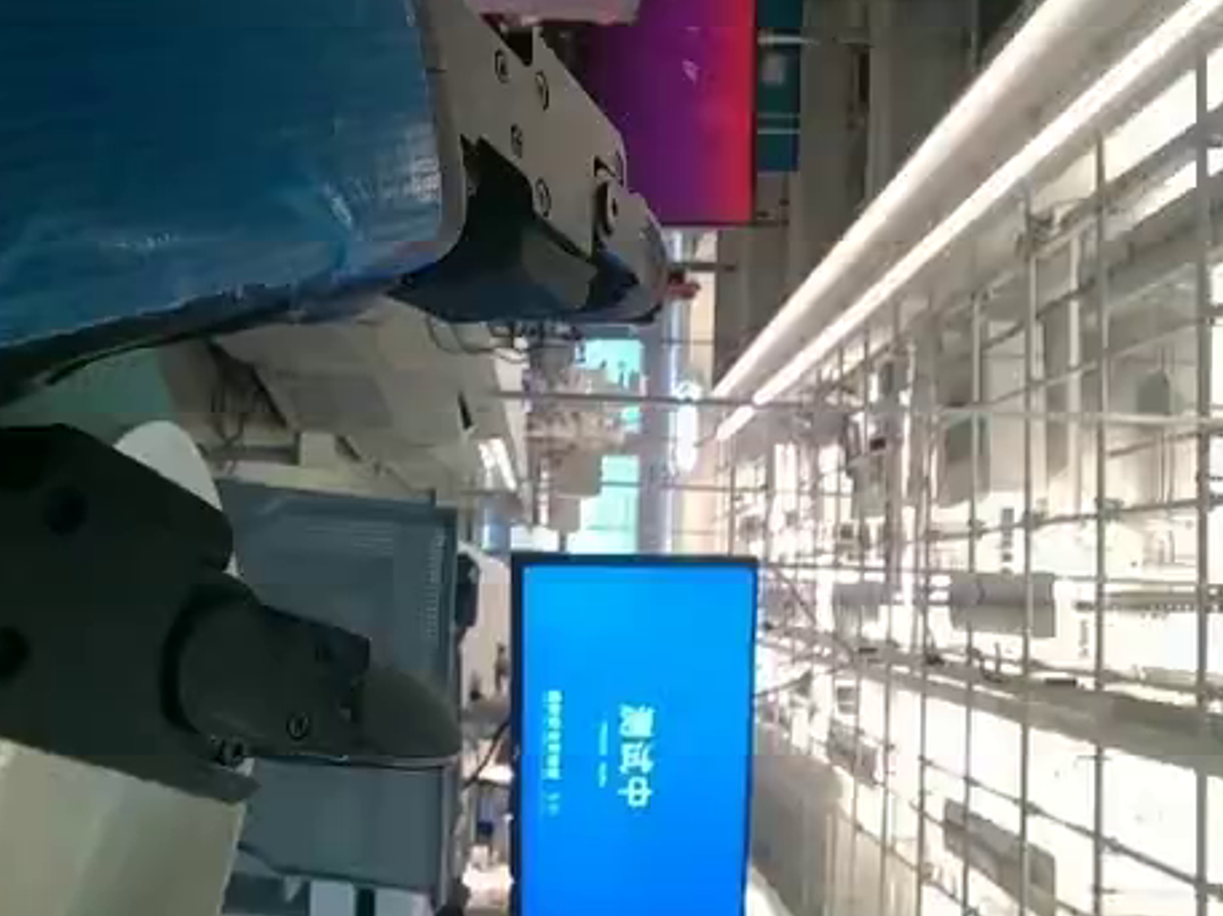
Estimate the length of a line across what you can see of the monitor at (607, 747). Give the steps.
Actual size ≈ 37.3 cm
Edge pixels: (514, 746), (750, 750)
Size in the image = √((750 − 514)² + (750 − 746)²) = 236 px
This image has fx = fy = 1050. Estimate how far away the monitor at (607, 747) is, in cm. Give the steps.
Distance from the camera = focal length × actual size / size in the image = 1050 × 37.3 / 236 = 166.0 cm
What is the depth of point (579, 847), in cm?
168.6
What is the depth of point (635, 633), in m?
1.641
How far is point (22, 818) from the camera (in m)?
0.375
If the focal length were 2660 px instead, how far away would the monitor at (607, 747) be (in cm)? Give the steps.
Distance from the camera = focal length × actual size / size in the image = 2660 × 37.3 / 236 = 420.4 cm
